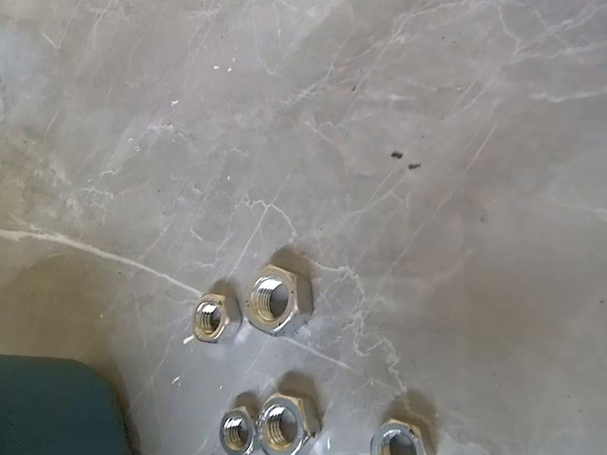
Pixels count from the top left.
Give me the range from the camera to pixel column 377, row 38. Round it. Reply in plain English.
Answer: Estimated at 7 inches.
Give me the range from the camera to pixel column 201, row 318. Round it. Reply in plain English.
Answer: Estimated at 8 inches.
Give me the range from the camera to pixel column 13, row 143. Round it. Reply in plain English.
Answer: Estimated at 12 inches.
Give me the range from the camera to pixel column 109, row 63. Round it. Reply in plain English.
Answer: Estimated at 11 inches.
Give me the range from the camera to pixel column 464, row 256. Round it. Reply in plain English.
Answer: Estimated at 6 inches.
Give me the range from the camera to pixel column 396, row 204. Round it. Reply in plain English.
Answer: Estimated at 7 inches.
